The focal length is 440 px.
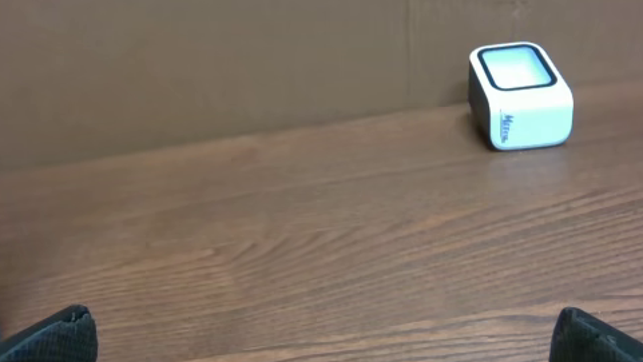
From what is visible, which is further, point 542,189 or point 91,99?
point 91,99

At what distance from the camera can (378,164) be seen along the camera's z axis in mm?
501

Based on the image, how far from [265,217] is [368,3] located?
1.044 ft

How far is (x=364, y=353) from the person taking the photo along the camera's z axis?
286mm

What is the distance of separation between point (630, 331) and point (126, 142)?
2.021ft

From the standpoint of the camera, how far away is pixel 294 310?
12.80 inches

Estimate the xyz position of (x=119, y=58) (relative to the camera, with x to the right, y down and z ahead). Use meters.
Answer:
(-0.269, -0.164, 0.574)

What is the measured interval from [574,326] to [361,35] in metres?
0.55

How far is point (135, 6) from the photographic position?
54.5cm

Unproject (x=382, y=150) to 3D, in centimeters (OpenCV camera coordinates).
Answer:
(7.5, -3.7, 53.0)

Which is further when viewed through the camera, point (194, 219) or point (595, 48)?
point (595, 48)

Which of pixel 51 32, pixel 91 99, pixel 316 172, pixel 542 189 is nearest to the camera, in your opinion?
pixel 542 189

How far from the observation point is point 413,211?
41.3cm

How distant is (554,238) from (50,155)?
0.66m

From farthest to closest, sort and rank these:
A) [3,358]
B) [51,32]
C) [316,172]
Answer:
[51,32] > [316,172] > [3,358]

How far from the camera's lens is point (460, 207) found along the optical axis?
16.15 inches

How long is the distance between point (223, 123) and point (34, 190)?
25.8cm

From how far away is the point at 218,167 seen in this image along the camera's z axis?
54.4 centimetres

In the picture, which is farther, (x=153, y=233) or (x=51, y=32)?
(x=51, y=32)

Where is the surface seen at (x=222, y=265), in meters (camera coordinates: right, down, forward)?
(-0.087, 0.074, 0.380)

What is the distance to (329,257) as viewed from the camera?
14.64 inches

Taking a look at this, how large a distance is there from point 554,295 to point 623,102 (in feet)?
1.29

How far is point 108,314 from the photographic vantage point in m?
0.34
